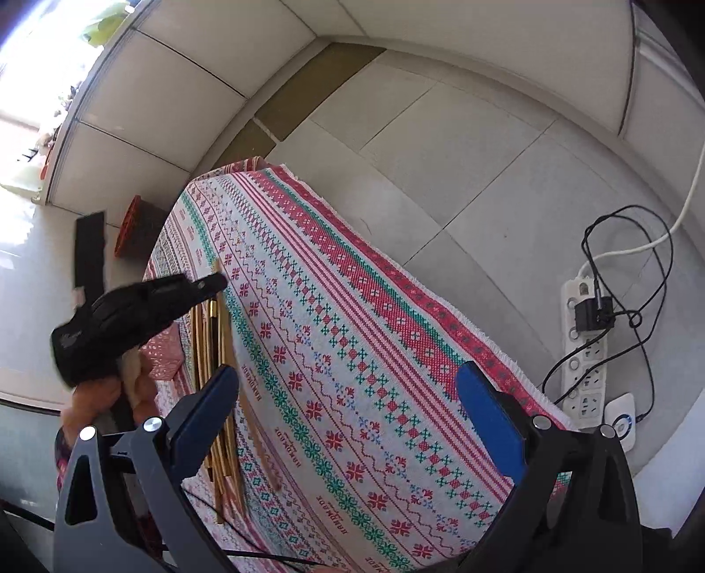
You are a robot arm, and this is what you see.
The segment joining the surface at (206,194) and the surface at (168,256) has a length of 141 mm.
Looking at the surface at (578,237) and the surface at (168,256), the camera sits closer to the surface at (578,237).
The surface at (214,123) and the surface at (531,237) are 1158 mm apart.
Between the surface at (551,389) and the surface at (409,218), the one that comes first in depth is the surface at (551,389).
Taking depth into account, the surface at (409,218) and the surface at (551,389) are 380 mm apart.
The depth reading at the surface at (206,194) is 385 mm.
